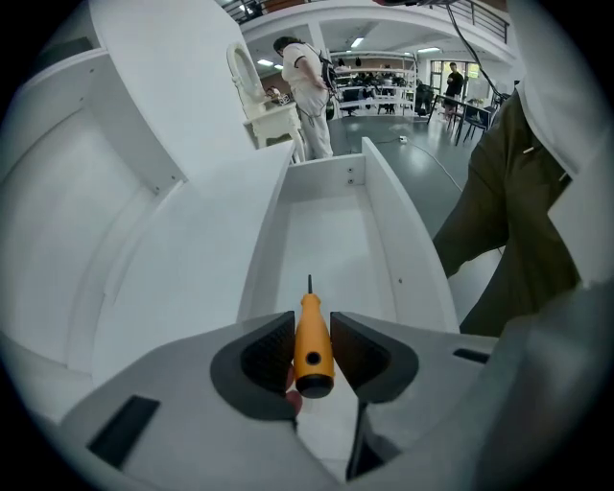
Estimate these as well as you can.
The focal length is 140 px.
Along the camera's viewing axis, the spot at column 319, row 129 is 54 inches out.
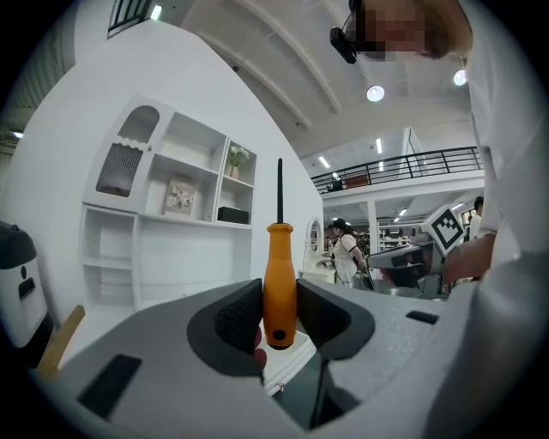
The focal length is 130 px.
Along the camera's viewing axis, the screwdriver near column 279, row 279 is 4 inches out.
